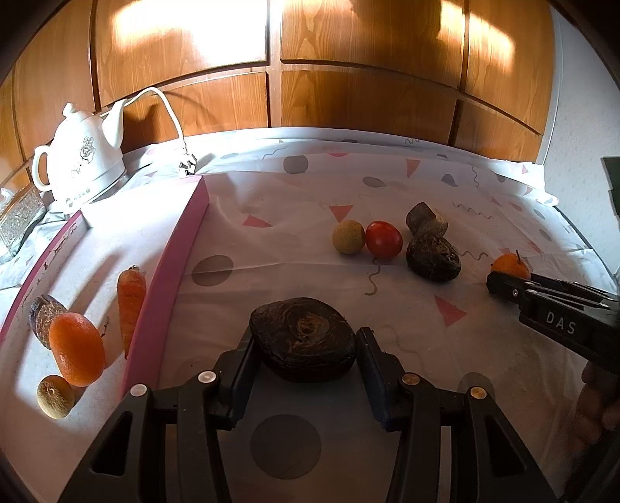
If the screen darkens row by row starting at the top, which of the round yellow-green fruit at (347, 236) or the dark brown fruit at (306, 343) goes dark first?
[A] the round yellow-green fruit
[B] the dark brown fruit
A
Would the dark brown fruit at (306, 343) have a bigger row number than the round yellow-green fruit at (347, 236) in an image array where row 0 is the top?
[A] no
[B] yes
B
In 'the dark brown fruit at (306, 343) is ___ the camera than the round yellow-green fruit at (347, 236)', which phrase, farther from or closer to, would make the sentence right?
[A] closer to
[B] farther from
A
